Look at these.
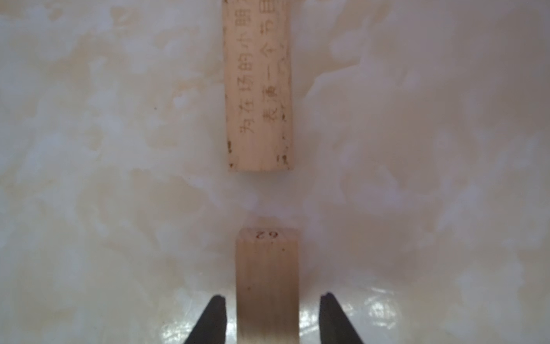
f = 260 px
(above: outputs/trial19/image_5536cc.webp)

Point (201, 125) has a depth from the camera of 0.110 metres.
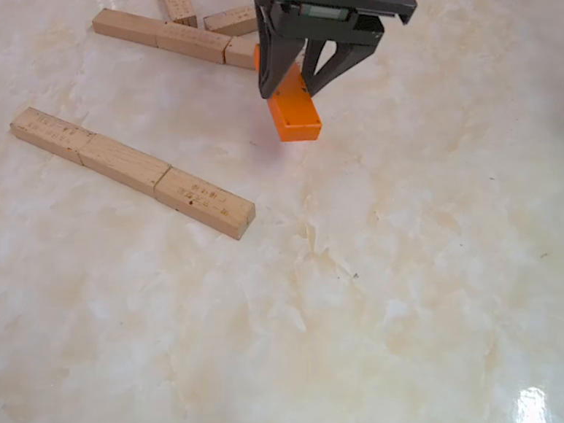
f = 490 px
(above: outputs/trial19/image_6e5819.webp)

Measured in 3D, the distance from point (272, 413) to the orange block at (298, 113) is 0.190 metres.
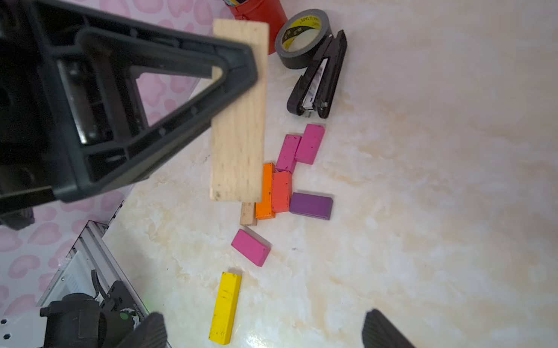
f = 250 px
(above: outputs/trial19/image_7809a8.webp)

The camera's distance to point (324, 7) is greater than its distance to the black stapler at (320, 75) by 0.094 metres.
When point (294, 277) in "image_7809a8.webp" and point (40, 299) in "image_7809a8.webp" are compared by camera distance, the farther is point (40, 299) in "image_7809a8.webp".
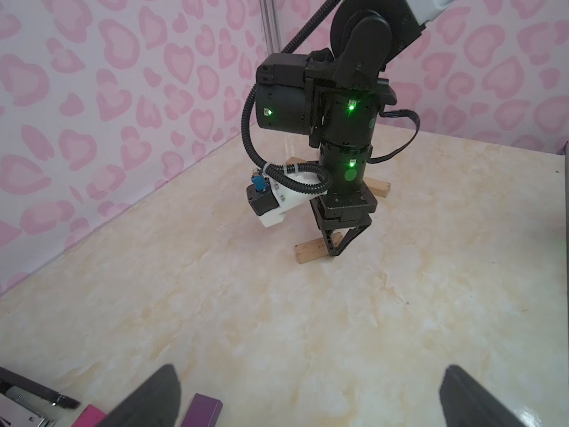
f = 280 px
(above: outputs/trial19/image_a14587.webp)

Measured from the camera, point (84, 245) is 0.533 metres away.
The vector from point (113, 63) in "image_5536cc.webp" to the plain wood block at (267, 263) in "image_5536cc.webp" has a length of 0.100 metres.
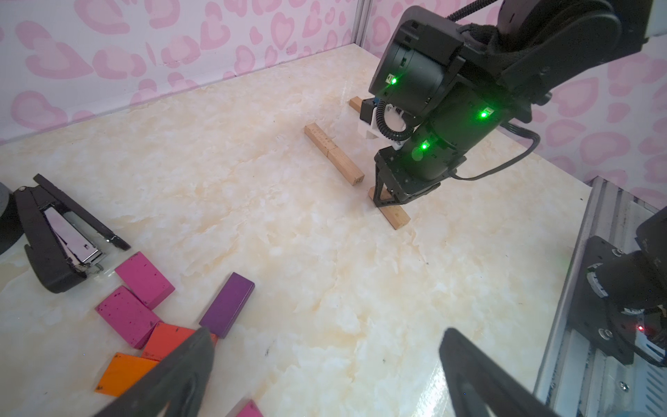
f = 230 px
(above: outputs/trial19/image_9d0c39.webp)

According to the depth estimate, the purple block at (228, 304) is 0.258 metres from the camera.
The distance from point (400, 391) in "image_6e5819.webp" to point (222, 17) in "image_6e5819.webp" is 0.376 metres.
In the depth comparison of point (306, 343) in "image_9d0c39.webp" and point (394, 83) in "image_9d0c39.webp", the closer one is point (394, 83) in "image_9d0c39.webp".
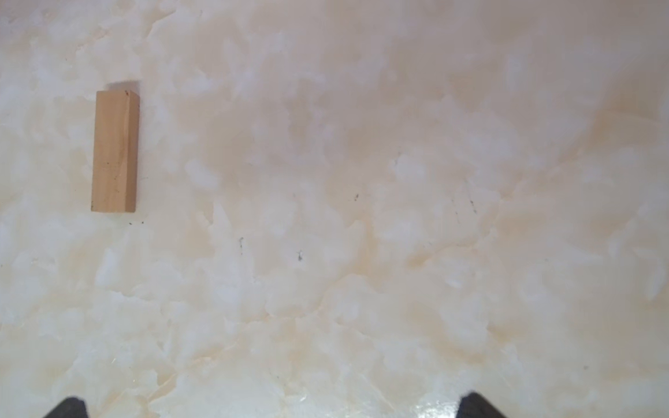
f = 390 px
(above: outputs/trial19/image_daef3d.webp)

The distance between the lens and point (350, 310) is 0.243 metres.
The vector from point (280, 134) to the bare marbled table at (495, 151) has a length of 0.128 metres.
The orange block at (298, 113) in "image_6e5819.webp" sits 0.354 metres from the camera.
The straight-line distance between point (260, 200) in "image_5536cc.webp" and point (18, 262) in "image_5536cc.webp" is 0.115 metres.
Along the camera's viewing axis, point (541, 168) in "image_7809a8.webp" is 0.299 metres out.
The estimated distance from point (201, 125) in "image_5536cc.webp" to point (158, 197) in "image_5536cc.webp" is 0.035 metres.
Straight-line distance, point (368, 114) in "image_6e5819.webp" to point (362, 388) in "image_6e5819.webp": 0.229 metres.
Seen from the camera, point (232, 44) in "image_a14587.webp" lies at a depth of 0.726 metres.
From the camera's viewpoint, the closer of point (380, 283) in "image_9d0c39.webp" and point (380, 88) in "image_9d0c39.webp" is point (380, 88) in "image_9d0c39.webp".
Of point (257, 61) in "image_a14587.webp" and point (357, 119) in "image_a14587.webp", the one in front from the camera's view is point (357, 119) in "image_a14587.webp".
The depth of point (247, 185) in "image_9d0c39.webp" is 0.371 metres.
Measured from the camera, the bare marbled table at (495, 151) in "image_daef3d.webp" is 0.249 metres away.
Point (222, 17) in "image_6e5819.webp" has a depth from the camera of 0.500 metres.
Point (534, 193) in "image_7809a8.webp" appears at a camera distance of 0.292 metres.
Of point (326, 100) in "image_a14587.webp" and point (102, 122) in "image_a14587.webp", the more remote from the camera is point (102, 122) in "image_a14587.webp".
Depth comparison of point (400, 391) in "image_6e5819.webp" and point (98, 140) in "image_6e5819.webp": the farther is point (98, 140) in "image_6e5819.webp".
